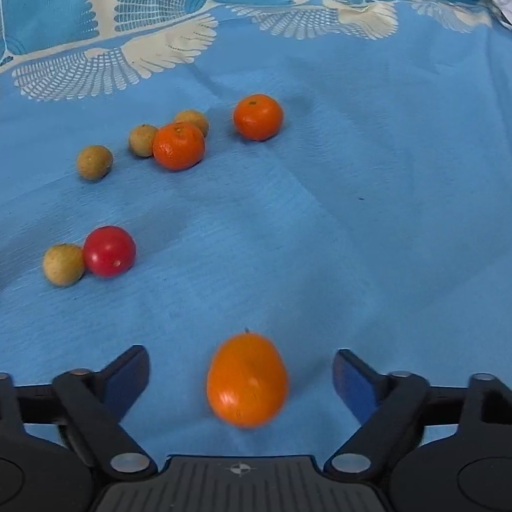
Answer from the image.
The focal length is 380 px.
Prompt: Measuring sideways from the blue cloth at (x=439, y=216), which edge of the frame, right or left, could a ruler reach in the shortest distance?
[A] right
[B] left
Response: A

Prompt: To drag a cursor across this photo from the orange at (x=246, y=379) to the red tomato at (x=110, y=249), which way would you move the mouse, left or right?
[A] right
[B] left
Response: B

Prompt: If the orange at (x=246, y=379) and the red tomato at (x=110, y=249) were packed in a box in reverse order from how the photo shows them, which side would the red tomato at (x=110, y=249) be on, left or right?
[A] left
[B] right
Response: B

Prompt: If the camera rolled a half turn around its lens axis, which side of the image would the blue cloth at (x=439, y=216) be on, right or left?
[A] left
[B] right
Response: A

